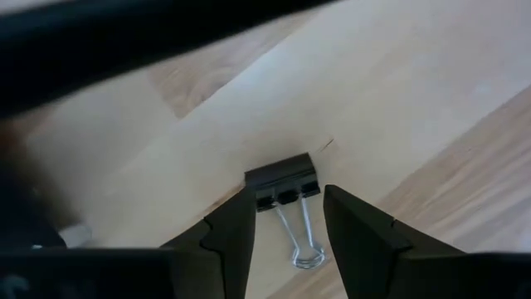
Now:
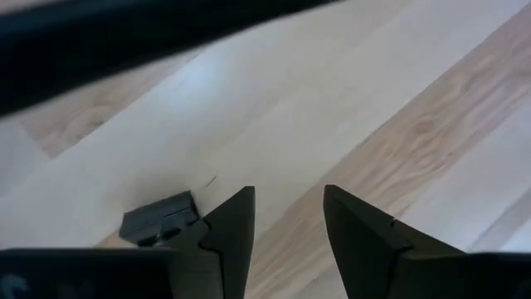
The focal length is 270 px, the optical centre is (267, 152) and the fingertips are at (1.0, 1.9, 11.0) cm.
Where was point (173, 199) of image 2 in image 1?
[291, 161]
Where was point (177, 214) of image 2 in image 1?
[293, 177]
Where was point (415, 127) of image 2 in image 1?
out of view
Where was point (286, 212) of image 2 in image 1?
[401, 183]
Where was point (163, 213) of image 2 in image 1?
[282, 175]
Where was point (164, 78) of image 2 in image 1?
[284, 37]
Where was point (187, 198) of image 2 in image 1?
[304, 160]
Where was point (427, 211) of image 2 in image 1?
out of view
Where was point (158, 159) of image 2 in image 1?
[276, 121]
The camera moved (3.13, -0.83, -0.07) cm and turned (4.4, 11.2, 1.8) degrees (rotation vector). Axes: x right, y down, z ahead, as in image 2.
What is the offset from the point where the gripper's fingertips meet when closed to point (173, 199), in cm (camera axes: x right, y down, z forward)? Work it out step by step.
Same point in image 1: (291, 161)
Lens distortion: small
Without the rotation = (291, 161) rotated by (-4.4, -11.2, -1.8) degrees = (239, 182)
Shift in x = 239 - 173 = 66 px
Pixels from centre = 239 - 267 = -28 px
Depth = (focal length * move right - pixels from centre * move ahead) / shift = (270 * 3.13 - (-28) * (-0.07)) / 66 = (845.1 - 1.96) / 66 = 843.14 / 66 = 12.8 cm
Right of the camera = (x - centre x) * depth / focal length = (173 - 267) * 12.8 / 270 = -4.5 cm
Down from the camera = (y - centre y) * depth / focal length = (199 - 152) * 12.8 / 270 = 2.2 cm
From the fingertips = (right, down, depth) - fingertips = (-4.5, 2.2, 12.8) - (1.0, 1.9, 11.0) = (-5.5, 0.3, 1.8) cm
If I closed now, would that point be between the fingertips? no
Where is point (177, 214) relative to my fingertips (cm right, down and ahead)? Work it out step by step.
Same point in image 1: (293, 177)
Lens distortion: small
Without the rotation = (293, 177) rotated by (-4.4, -11.2, -1.8) degrees = (241, 198)
Shift in x = 241 - 177 = 64 px
Pixels from centre = 241 - 267 = -26 px
Depth = (focal length * move right - pixels from centre * move ahead) / shift = (270 * 3.13 - (-26) * (-0.07)) / 64 = (845.1 - 1.82) / 64 = 843.28 / 64 = 13.2 cm
Right of the camera = (x - centre x) * depth / focal length = (177 - 267) * 13.2 / 270 = -4.4 cm
Down from the camera = (y - centre y) * depth / focal length = (214 - 152) * 13.2 / 270 = 3.0 cm
From the fingertips = (right, down, depth) - fingertips = (-4.4, 3.0, 13.2) - (1.0, 1.9, 11.0) = (-5.4, 1.1, 2.2) cm
If I closed now, would that point be between the fingertips? no
